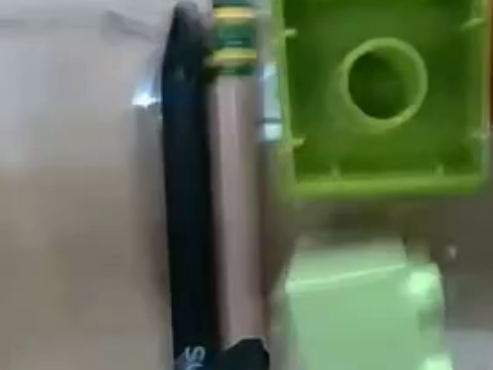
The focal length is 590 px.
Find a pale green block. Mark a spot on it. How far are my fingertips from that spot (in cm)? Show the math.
Where the fingertips would meet: pixel (387, 363), depth ≈ 11.0 cm
Pale green block: pixel (365, 365), depth ≈ 10.4 cm
Forward = object depth - fingertip depth = 10.4 - 11.0 = -0.6 cm
Right of the fingertips ≈ -0.4 cm
Down from the fingertips ≈ -0.1 cm
Straight-line distance = √(forward² + right² + down²) = √((-0.6)² + (-0.4)² + (-0.1)²) = 0.7 cm
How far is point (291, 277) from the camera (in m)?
0.10
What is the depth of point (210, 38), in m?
0.11
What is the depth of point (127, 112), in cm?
11.6
